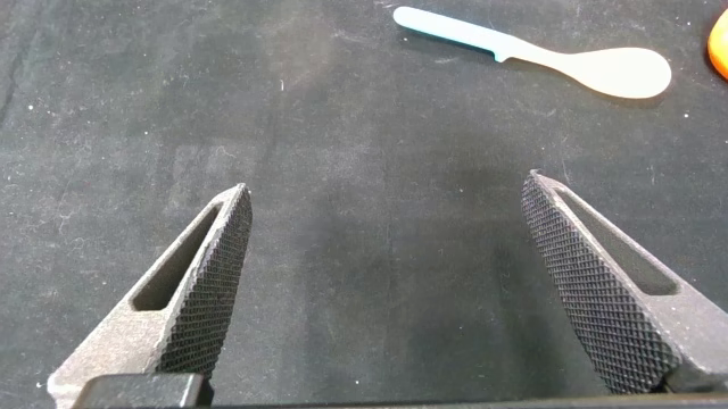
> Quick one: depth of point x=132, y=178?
213mm
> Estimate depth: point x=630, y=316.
75mm
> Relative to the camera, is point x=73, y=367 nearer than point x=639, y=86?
yes
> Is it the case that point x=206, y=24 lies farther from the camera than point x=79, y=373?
yes
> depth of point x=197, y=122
227mm
